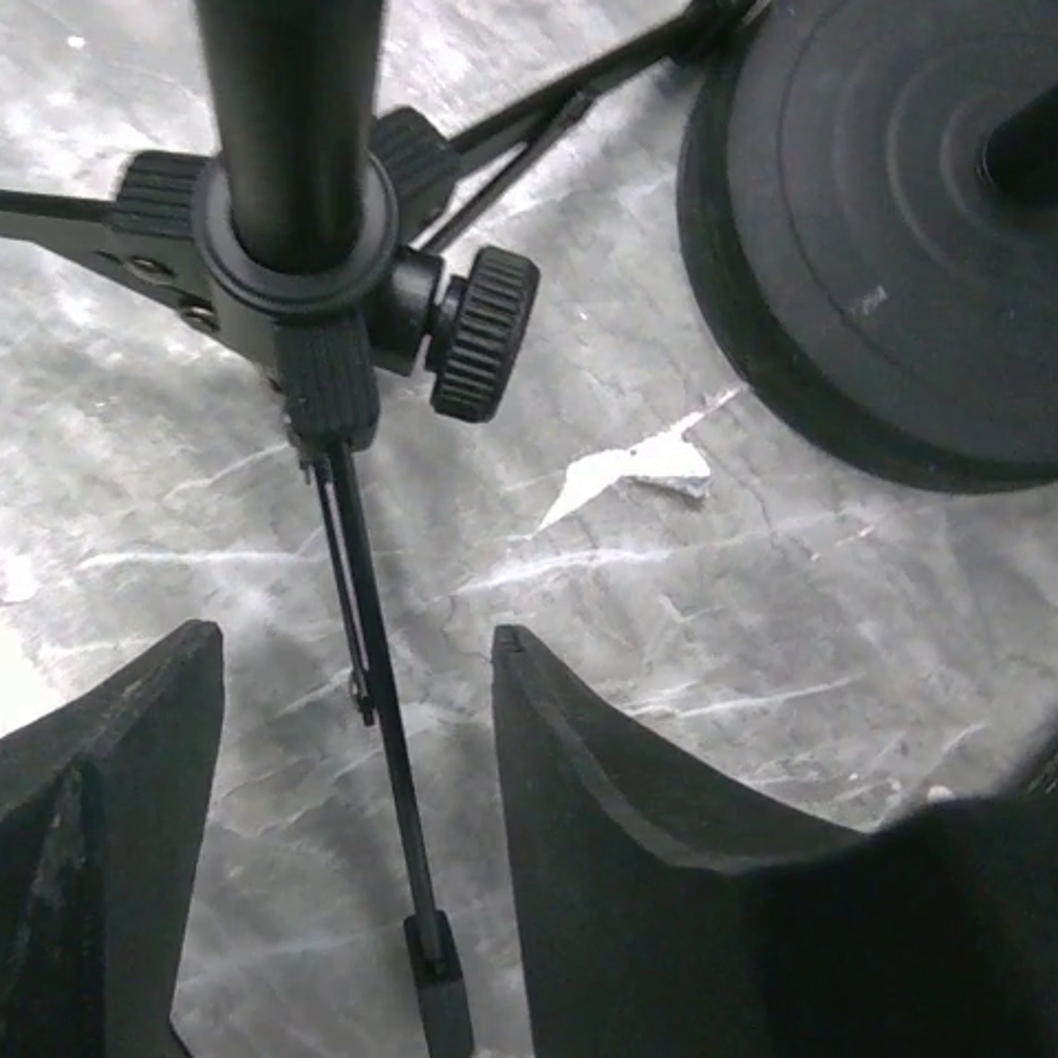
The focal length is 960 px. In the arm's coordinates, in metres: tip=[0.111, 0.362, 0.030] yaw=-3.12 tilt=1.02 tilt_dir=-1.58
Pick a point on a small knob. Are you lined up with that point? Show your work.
Small knob: pixel (486, 307)
Going straight down, the gripper lands at: (353, 647)
Gap right in the image ≈ 0.016 m
Gap up in the image ≈ 0.039 m
Image right, in the arm's axes = (cos(yaw), sin(yaw)) = (cos(-3.12), sin(-3.12)) = (-1.000, -0.022)
Image up, in the arm's axes = (-sin(yaw), cos(yaw)) = (0.022, -1.000)
Move = gap right × image right + gap up × image up = 0.016 × (-1.000, -0.022) + 0.039 × (0.022, -1.000) = (-0.015, -0.039) m
Goal = tip + move = (0.111, 0.362) + (-0.015, -0.039) = (0.096, 0.323) m
Distance to move = √((-0.015)² + (-0.039)²) = 0.042 m
Lined up (within 0.02 m)? 0.042 ≥ 0.02, so no
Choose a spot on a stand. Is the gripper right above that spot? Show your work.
Stand: pixel (258, 236)
Going straight down, the gripper lands at: (353, 647)
Gap right in the image ≈ -0.009 m
Gap up in the image ≈ 0.039 m
Image right, in the arm's axes = (cos(yaw), sin(yaw)) = (cos(-3.12), sin(-3.12)) = (-1.000, -0.022)
Image up, in the arm's axes = (-sin(yaw), cos(yaw)) = (0.022, -1.000)
Move = gap right × image right + gap up × image up = -0.009 × (-1.000, -0.022) + 0.039 × (0.022, -1.000) = (0.010, -0.039) m
Goal = tip + move = (0.111, 0.362) + (0.010, -0.039) = (0.121, 0.323) m
Distance to move = √(0.010² + (-0.039)²) = 0.040 m
Lined up (within 0.02 m)? 0.040 ≥ 0.02, so no
